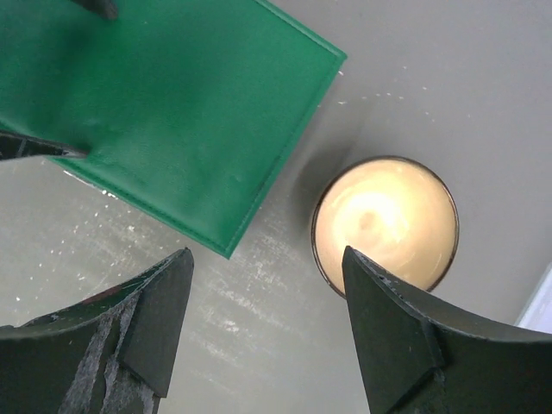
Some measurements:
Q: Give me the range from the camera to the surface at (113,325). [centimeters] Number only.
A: 7.3
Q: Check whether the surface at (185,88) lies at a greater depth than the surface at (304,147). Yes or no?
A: No.
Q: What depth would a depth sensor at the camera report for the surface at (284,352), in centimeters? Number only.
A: 34.1
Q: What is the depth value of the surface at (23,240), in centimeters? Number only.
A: 30.0
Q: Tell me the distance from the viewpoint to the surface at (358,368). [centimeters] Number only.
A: 35.4
